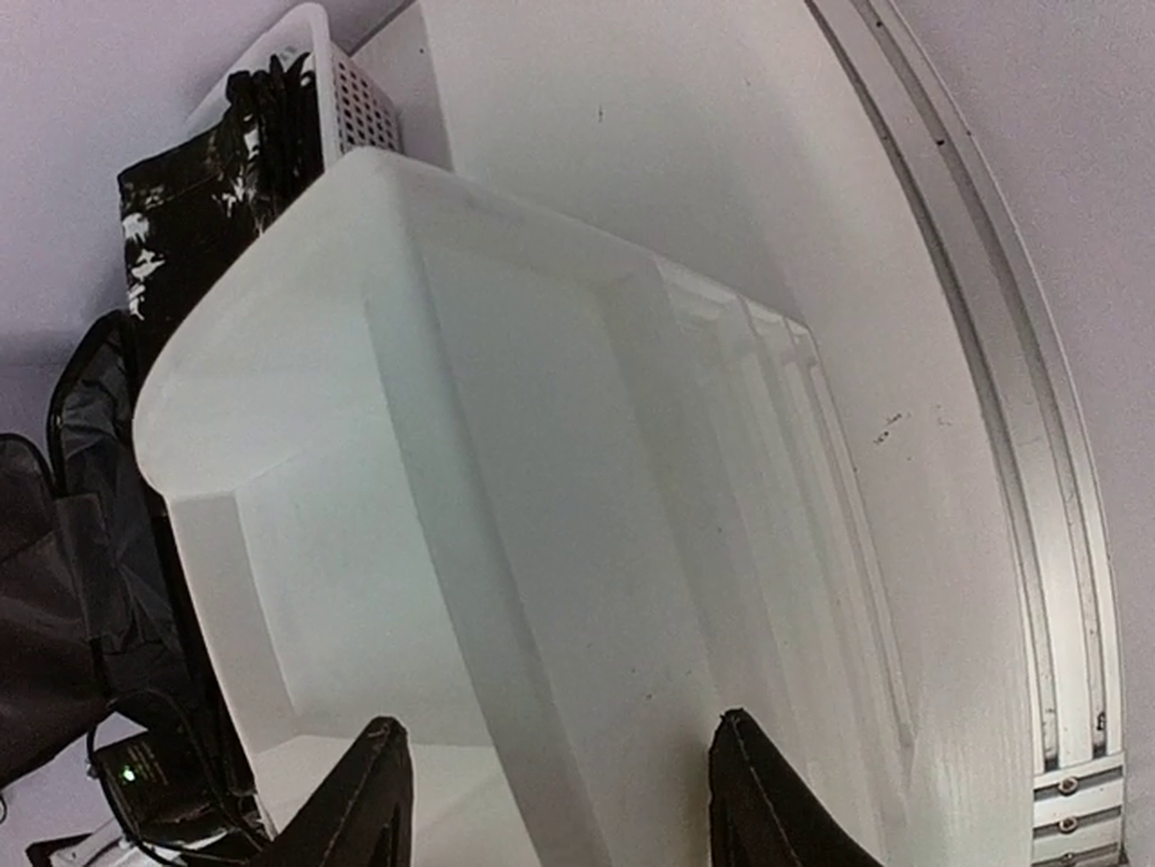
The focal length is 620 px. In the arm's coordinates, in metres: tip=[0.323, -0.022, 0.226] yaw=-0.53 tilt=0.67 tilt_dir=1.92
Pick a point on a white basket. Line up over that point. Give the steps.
White basket: pixel (358, 116)
Spot straight below the gripper: (802, 514)
Offset right in the image ≈ -0.248 m
Offset up in the image ≈ 0.243 m
Image right, in the arm's axes = (cos(yaw), sin(yaw)) = (cos(-0.53), sin(-0.53)) = (0.863, -0.506)
Image up, in the arm's axes = (-sin(yaw), cos(yaw)) = (0.506, 0.863)
Move = offset right · image right + offset up · image up = -0.248 · (0.863, -0.506) + 0.243 · (0.506, 0.863) = (-0.091, 0.335) m
Goal = tip + move = (0.323, -0.022) + (-0.091, 0.335) = (0.232, 0.313) m
Distance to move = √((-0.091)² + 0.335²) = 0.347 m
Lined up before the move (within 0.02 m)? 0.347 ≥ 0.02, so no
